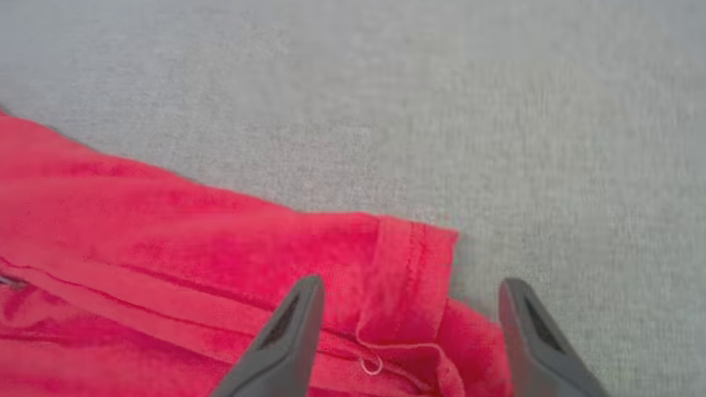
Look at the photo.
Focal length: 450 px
Between the spot at (585,383) and the garment located at (143,266), the lens is nearest to the spot at (585,383).
From the spot at (101,151) to the garment located at (143,266) it is 11 centimeters.
Measured in 3D, the distance from the spot at (691,154) to the spot at (245,77) is 24 centimeters.
In this image, the depth of the spot at (245,77) is roughly 27 centimeters.
In camera coordinates, the spot at (605,94) has a depth of 22 centimeters.
Out of the spot at (450,17) and the spot at (60,180), closest to the camera is the spot at (60,180).
The distance from the camera to the spot at (101,151) is 27 centimeters.
The direct distance between the spot at (585,383) and the spot at (605,94) works out to 20 centimeters.
